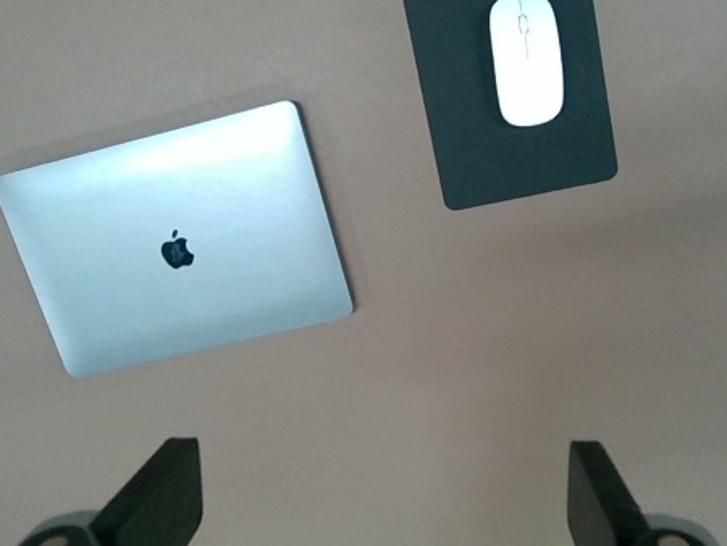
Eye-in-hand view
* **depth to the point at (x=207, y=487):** 0.70 m
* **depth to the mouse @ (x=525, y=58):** 0.52 m
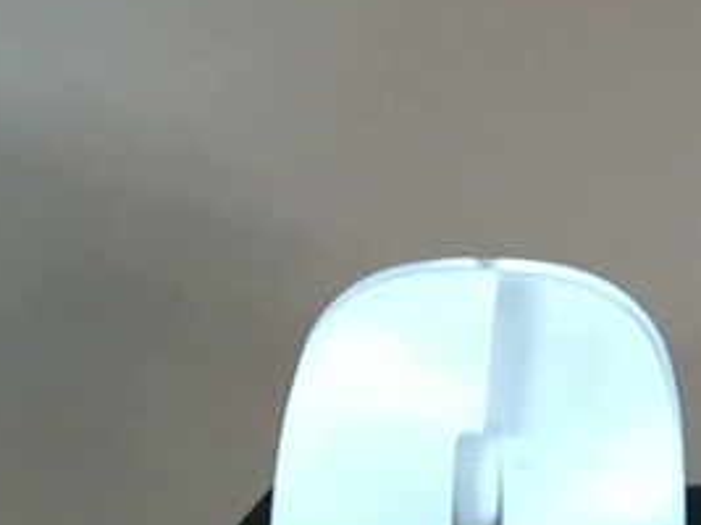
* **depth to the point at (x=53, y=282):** 0.35 m
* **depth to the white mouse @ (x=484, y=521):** 0.13 m
